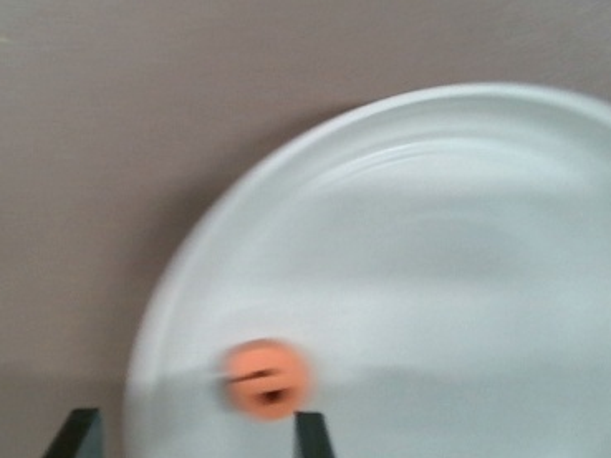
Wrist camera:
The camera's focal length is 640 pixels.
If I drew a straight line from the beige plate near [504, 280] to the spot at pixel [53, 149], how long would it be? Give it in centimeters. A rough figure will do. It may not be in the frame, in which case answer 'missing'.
Roughly 15 centimetres in a straight line.
